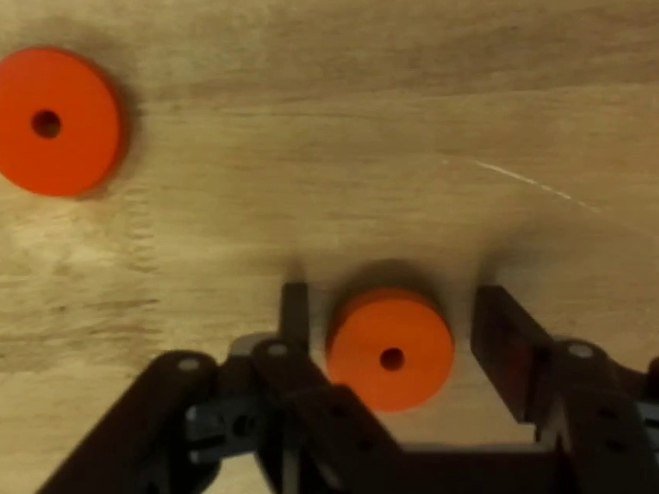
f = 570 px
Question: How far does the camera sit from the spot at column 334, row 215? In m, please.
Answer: Close to 0.164 m.

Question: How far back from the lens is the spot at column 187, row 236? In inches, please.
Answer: 6.3 in or so.

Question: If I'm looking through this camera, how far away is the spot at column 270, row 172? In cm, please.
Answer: I'd say 15.9 cm.

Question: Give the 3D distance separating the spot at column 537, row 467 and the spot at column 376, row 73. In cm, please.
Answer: The distance is about 10.5 cm.

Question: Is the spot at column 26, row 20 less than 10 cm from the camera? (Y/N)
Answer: N.

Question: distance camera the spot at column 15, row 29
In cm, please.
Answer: 14.2 cm or so.

